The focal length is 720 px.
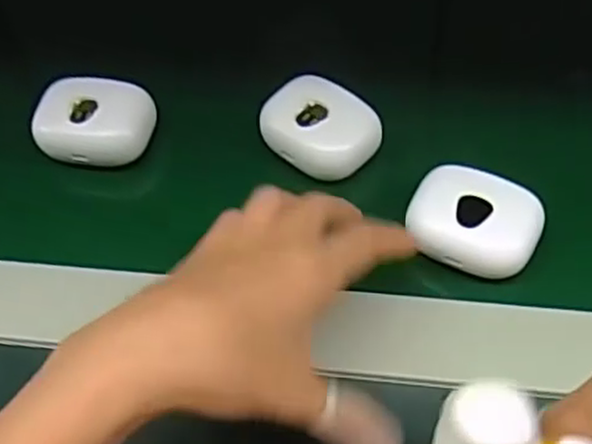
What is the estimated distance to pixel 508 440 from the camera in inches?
7.50

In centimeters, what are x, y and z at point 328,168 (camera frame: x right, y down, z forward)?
(1.6, -2.6, 35.9)

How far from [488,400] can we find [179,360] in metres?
0.091

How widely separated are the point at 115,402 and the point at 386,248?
12.9cm

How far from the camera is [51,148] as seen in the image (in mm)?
383

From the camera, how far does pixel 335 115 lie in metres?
0.365

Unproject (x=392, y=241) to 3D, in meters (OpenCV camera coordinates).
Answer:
(0.040, 0.008, 0.294)

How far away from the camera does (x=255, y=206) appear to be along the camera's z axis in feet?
0.959

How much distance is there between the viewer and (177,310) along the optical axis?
22.0cm

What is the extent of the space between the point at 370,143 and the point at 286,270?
14.1 cm

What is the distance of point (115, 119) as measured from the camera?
1.241ft

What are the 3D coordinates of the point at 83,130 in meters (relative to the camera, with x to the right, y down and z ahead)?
(-0.107, -0.046, 0.377)

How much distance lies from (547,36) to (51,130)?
0.471 meters

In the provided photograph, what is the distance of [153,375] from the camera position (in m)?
0.210

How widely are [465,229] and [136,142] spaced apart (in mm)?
177

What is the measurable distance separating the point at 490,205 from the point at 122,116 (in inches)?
7.53

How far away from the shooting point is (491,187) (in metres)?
0.325

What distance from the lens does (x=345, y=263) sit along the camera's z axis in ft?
0.863
